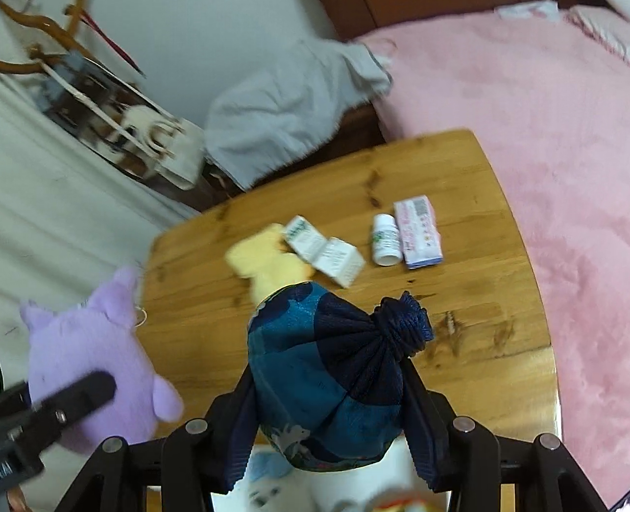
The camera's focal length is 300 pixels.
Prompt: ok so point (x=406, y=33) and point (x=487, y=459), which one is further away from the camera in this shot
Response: point (x=406, y=33)

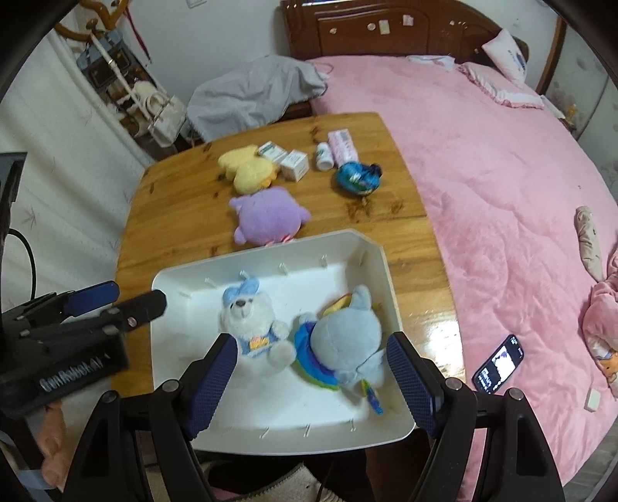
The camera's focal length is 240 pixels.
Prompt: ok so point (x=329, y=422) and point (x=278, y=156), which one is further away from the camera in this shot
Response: point (x=278, y=156)

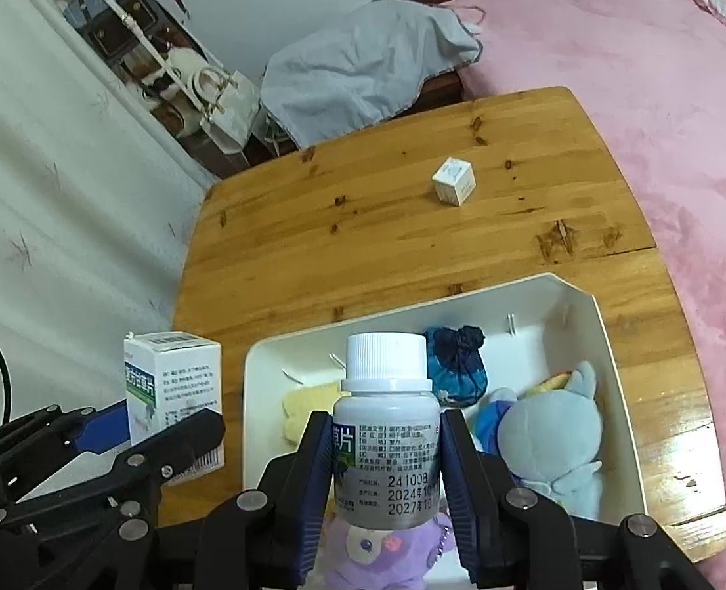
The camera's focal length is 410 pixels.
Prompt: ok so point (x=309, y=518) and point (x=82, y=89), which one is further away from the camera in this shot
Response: point (x=82, y=89)

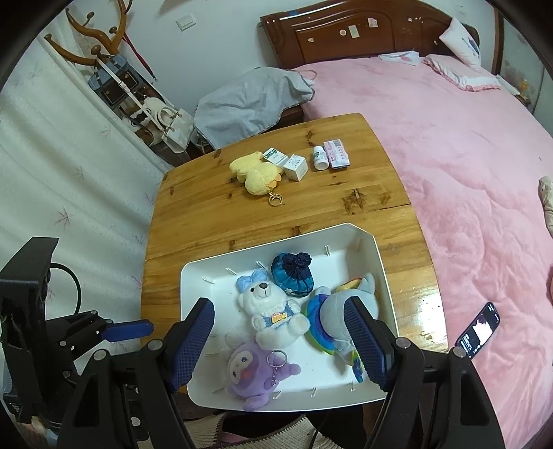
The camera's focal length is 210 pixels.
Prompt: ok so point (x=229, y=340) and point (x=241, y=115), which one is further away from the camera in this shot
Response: point (x=241, y=115)

